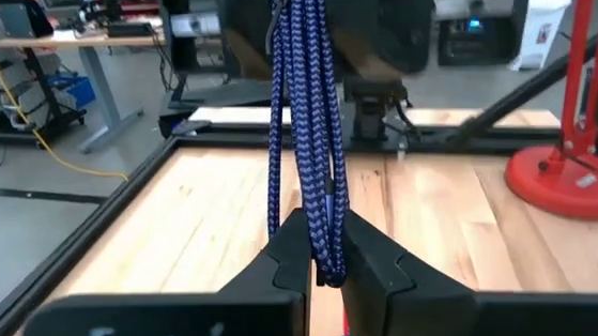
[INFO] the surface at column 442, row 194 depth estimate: 19.9 inches
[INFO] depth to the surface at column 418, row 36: 6.0 inches
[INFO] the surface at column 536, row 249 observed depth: 16.1 inches
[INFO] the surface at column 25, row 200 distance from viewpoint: 82.8 inches
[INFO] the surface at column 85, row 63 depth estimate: 102.3 inches
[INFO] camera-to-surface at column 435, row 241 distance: 17.0 inches
